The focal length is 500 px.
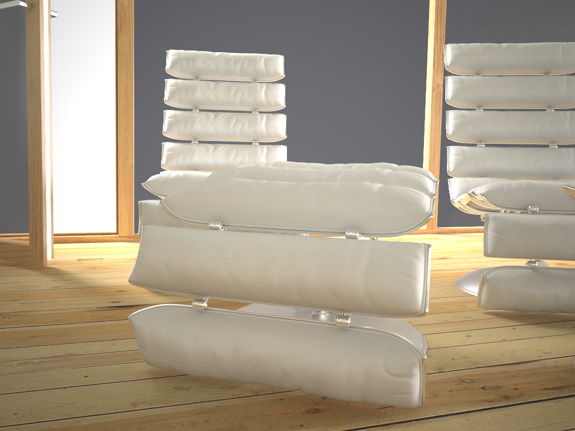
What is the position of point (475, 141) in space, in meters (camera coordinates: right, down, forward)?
(0.78, -0.24, 2.06)

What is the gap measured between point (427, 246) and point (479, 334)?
59cm

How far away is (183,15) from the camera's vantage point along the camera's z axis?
2686mm

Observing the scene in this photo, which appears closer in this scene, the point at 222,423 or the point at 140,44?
the point at 222,423

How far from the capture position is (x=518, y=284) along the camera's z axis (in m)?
1.41

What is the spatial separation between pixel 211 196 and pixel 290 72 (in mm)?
2001

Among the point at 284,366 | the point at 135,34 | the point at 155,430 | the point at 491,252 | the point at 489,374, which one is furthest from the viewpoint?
the point at 135,34

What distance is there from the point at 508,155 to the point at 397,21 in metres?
1.46

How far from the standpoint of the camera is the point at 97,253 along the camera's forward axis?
91.0 inches

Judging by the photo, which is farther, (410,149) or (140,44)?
(410,149)

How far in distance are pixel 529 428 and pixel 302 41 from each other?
8.09 ft

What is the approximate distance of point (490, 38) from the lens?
327cm

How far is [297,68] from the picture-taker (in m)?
2.90

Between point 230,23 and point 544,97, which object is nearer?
point 544,97

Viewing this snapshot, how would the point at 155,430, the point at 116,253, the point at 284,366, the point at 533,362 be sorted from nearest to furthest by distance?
the point at 155,430, the point at 284,366, the point at 533,362, the point at 116,253

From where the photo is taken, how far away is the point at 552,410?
0.89 meters

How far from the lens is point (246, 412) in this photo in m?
0.86

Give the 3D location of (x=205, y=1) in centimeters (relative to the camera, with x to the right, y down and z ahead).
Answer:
(-45, -108, 271)

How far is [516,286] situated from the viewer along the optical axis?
1406 mm

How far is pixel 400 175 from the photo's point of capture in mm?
1088

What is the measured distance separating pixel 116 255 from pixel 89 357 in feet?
4.05

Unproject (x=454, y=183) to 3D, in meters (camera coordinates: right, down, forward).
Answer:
(0.65, -0.07, 1.95)

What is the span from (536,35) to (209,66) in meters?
2.35
